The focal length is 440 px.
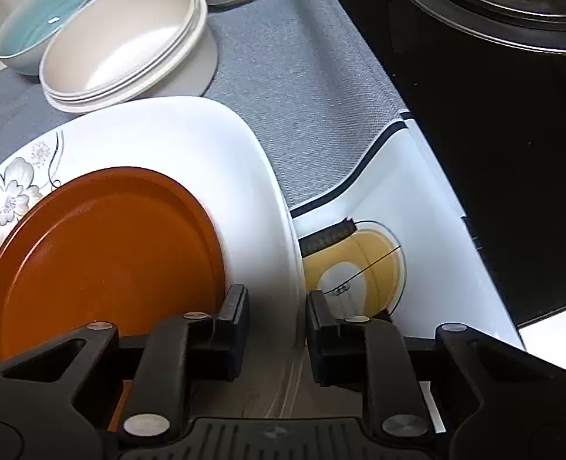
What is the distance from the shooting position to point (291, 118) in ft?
0.784

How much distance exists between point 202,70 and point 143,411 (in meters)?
0.236

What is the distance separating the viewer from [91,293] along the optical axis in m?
0.175

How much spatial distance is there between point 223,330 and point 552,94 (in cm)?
21.7

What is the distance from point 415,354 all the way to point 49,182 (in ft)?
0.706

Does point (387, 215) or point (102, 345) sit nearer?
point (102, 345)

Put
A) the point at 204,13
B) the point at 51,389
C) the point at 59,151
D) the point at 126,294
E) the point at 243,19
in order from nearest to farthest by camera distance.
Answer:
the point at 51,389, the point at 126,294, the point at 59,151, the point at 204,13, the point at 243,19

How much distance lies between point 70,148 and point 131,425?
203 mm

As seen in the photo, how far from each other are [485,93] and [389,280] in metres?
0.125

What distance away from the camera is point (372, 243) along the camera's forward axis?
184mm

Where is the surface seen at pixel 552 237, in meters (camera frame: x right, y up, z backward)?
(0.122, -0.005, -0.172)

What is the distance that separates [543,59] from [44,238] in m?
0.293

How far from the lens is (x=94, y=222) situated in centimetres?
18.7

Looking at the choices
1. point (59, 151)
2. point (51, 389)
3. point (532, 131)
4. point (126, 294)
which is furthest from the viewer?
point (59, 151)

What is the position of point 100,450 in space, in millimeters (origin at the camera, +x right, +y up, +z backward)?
(-25, -31, -51)

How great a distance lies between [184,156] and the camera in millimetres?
188

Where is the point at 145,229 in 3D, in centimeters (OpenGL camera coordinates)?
(-5.9, 0.0, -18.2)

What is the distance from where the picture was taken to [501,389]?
65 millimetres

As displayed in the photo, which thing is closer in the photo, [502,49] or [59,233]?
[59,233]

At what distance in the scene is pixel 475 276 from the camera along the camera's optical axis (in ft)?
0.489

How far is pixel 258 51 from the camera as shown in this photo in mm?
276

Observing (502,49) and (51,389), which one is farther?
(502,49)

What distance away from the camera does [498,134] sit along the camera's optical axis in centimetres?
20.3
